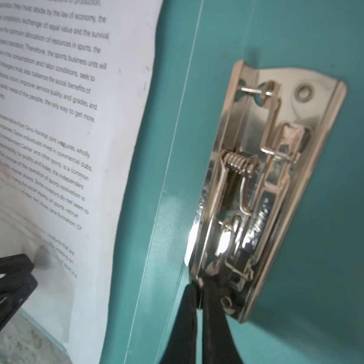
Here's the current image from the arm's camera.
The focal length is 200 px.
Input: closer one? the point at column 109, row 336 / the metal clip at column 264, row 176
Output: the metal clip at column 264, row 176
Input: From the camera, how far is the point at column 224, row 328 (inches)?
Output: ~2.6 in
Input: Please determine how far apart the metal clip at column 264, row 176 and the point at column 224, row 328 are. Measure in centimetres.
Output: ~5.0 cm
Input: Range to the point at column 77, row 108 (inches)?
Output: ~4.6 in
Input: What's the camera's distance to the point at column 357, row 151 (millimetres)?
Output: ~65 mm
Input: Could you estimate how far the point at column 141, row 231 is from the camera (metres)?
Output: ~0.112 m
